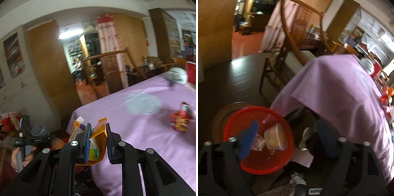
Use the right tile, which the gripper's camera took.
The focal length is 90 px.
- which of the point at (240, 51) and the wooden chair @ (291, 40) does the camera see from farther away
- The point at (240, 51).
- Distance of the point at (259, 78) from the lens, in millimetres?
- 1104 millimetres.
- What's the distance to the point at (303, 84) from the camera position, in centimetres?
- 19.3 centimetres.
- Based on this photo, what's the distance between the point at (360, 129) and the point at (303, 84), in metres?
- 0.174 metres.
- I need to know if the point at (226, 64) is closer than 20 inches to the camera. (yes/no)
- No.
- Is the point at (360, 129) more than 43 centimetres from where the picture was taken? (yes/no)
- No.
